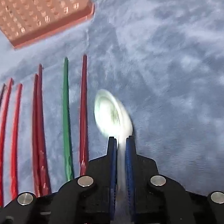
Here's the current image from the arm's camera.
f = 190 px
Input: How far off is the surface at (x=133, y=179) from whoever took this picture?
A: 7 inches
B: 2 inches
C: 3 inches
Output: C: 3 inches
Input: Is the surface at (x=221, y=15) more than 20 inches from where the picture was taken?
A: Yes
B: No
Output: B: No
Input: Camera distance of the white ceramic spoon at (x=112, y=115)?
A: 7 inches
B: 17 inches
C: 11 inches
Output: A: 7 inches
Input: From where this photo was taken, how far away is the surface at (x=123, y=196)?
A: 8 inches
B: 13 inches
C: 4 inches
D: 6 inches
Output: D: 6 inches
Input: Measure how much further back the surface at (x=100, y=61) is relative to the surface at (x=143, y=209).
A: 13 inches
B: 6 inches
Output: B: 6 inches
